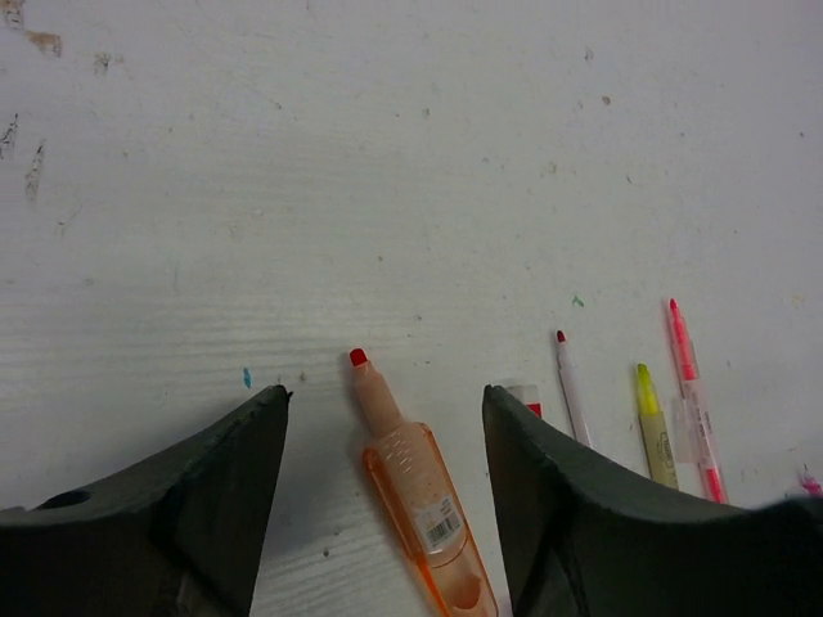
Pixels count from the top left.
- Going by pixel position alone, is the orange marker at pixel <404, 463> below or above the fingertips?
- below
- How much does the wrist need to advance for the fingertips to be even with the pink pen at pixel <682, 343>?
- about 8.7 centimeters
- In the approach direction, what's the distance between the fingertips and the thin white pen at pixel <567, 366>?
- about 5.3 centimeters
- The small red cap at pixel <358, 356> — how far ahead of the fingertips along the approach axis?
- about 2.7 centimeters
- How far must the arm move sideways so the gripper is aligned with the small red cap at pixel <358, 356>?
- 1.3 centimeters to the left
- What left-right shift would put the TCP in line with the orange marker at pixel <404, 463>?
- 0.3 centimeters to the right
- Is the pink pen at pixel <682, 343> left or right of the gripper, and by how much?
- 15.3 centimeters to the right
